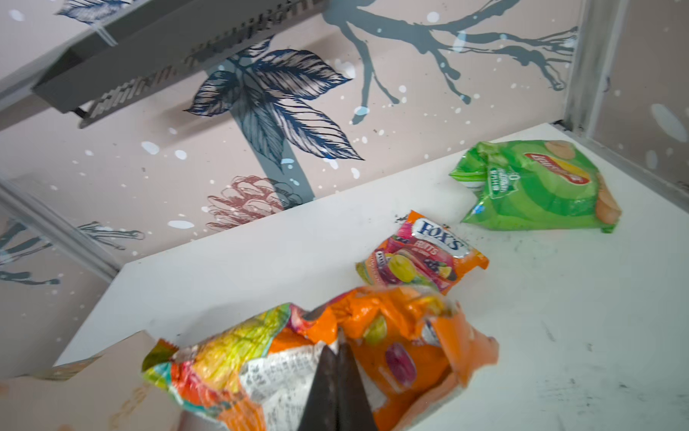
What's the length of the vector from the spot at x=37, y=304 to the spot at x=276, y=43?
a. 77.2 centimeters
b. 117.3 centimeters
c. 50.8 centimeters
a. 77.2 centimeters
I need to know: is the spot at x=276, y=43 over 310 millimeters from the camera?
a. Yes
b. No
a. Yes
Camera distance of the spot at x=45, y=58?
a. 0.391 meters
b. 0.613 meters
a. 0.391 meters
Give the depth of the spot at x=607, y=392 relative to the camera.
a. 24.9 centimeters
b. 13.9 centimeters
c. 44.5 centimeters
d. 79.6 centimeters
a. 24.9 centimeters
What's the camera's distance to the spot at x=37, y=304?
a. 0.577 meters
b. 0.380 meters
a. 0.577 meters
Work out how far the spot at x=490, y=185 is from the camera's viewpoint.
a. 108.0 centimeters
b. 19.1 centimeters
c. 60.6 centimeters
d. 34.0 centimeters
d. 34.0 centimeters
